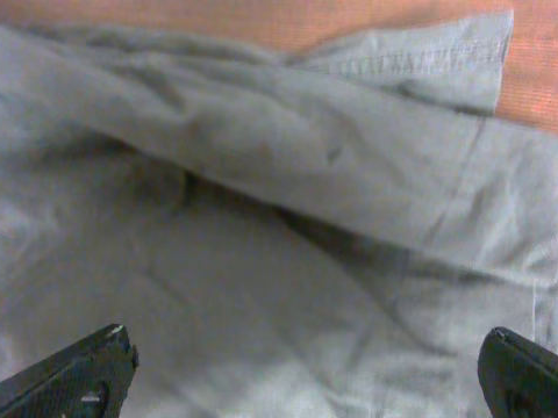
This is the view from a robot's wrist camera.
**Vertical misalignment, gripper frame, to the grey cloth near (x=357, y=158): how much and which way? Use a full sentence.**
In the wrist view, the vertical jog that puts the tool tip in line with the grey cloth is 17 millimeters up.

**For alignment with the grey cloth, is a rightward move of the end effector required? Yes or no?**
yes

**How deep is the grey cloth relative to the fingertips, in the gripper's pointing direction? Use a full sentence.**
The forward offset of the grey cloth from the gripper's fingertips along the gripper's axis is 103 millimeters.

